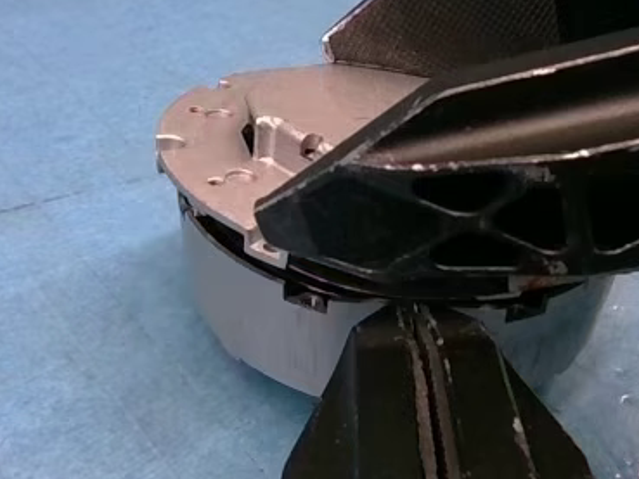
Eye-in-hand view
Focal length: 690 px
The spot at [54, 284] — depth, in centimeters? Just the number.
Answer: 16.4
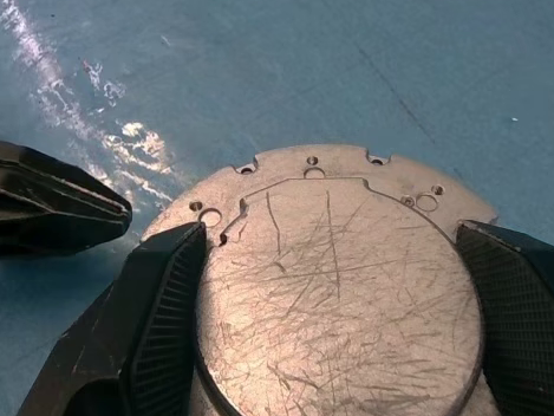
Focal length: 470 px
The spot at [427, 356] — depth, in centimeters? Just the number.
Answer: 8.1
